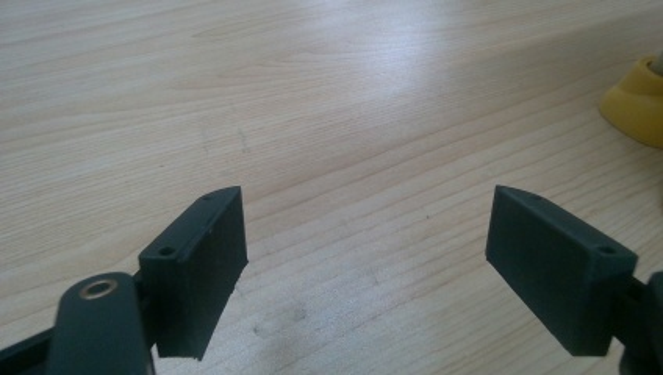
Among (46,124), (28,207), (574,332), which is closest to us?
(574,332)

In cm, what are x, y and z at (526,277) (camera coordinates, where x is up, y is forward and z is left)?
(-2.3, 8.4, -4.9)

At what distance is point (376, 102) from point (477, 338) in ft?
0.452

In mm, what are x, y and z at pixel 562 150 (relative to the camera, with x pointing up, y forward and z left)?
(20, 184, -126)

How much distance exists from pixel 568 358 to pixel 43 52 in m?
0.357

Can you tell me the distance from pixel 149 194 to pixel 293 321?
0.099 m

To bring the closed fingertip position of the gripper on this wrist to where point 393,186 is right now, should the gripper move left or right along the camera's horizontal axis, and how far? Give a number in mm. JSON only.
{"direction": "right", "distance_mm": 21}

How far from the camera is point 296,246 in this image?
0.507ft

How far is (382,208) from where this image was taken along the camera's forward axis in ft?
0.541

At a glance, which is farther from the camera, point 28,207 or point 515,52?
point 515,52

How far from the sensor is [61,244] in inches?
6.14

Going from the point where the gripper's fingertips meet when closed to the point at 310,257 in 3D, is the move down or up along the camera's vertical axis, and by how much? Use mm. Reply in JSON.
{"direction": "down", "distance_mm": 25}

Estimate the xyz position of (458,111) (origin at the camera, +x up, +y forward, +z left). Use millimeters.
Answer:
(45, 202, -76)

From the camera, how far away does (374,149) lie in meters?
0.186

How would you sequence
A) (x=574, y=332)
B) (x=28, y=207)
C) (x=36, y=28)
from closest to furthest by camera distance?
1. (x=574, y=332)
2. (x=28, y=207)
3. (x=36, y=28)

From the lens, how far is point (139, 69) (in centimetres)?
22.9

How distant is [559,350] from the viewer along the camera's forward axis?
0.128 m

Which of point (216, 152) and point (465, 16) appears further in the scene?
point (465, 16)

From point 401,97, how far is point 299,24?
0.108 metres

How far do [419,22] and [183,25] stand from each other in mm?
181

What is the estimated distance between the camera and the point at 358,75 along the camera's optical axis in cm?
22.2

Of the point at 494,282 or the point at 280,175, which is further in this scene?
the point at 280,175

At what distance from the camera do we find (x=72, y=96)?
0.704ft

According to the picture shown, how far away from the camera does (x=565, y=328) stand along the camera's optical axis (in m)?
0.072

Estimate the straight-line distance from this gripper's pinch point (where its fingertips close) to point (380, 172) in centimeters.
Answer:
6.8

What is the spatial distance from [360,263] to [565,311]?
0.282 feet

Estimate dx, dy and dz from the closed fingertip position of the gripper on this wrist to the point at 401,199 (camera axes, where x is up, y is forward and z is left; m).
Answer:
(0.001, 0.055, -0.024)
